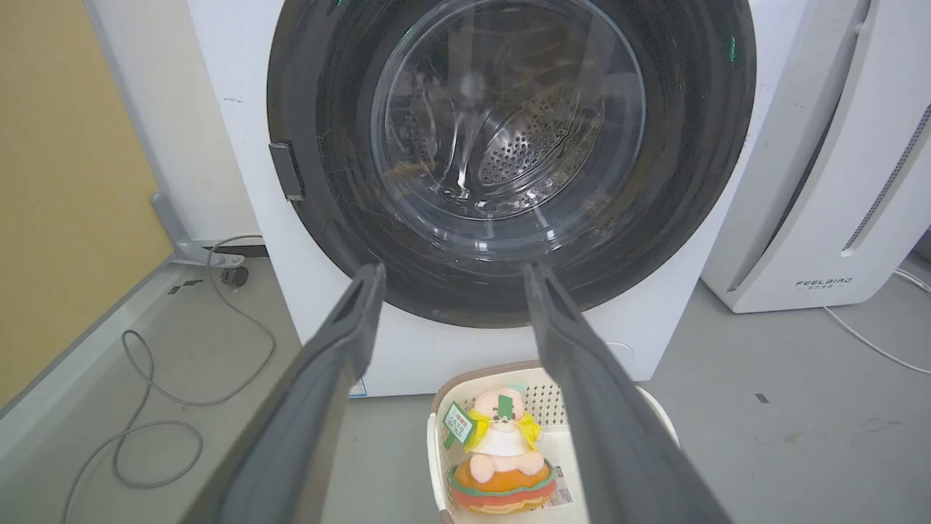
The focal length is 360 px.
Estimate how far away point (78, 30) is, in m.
0.674
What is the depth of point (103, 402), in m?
0.672
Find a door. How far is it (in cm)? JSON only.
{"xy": [676, 145], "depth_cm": 37.0}
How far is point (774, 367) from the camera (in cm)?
69.8
